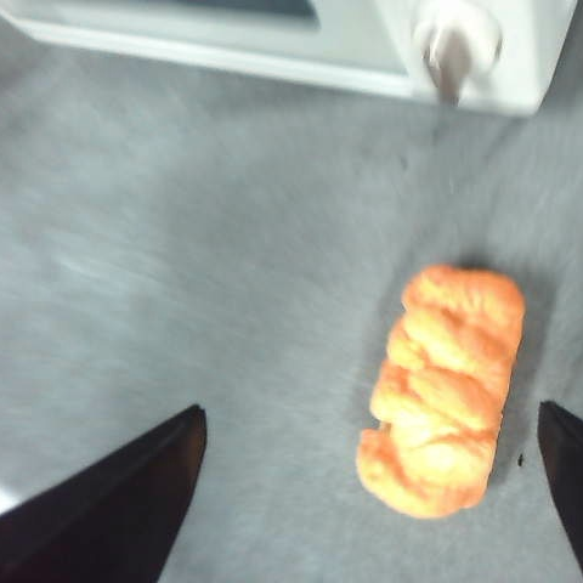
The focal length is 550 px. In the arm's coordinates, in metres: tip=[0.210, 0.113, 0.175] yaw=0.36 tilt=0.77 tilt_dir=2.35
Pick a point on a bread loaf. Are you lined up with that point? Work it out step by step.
Bread loaf: pixel (443, 386)
Going straight down, the gripper lands at: (469, 443)
Offset right in the image ≈ -0.009 m
Offset up in the image ≈ 0.022 m
Image right, in the arm's axes = (cos(yaw), sin(yaw)) = (cos(0.36), sin(0.36)) = (0.936, 0.352)
Image up, in the arm's axes = (-sin(yaw), cos(yaw)) = (-0.352, 0.936)
Move = offset right × image right + offset up × image up = -0.009 × (0.936, 0.352) + 0.022 × (-0.352, 0.936) = (-0.016, 0.017) m
New position = tip + move = (0.210, 0.113) + (-0.016, 0.017) = (0.194, 0.130) m
Distance to move = √((-0.016)² + 0.017²) = 0.023 m
Lined up (within 0.02 m)? 0.023 ≥ 0.02, so no
